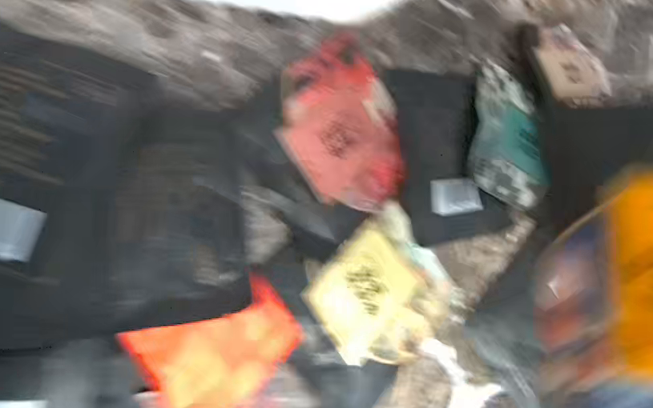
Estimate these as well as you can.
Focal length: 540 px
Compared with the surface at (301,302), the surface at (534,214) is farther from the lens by 8.3 centimetres.
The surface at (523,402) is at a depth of 29.5 centimetres.
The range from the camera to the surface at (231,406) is 21.5 centimetres.
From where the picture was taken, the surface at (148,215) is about 19.8 centimetres away.
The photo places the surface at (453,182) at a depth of 29.3 centimetres.
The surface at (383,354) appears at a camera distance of 26.0 centimetres.
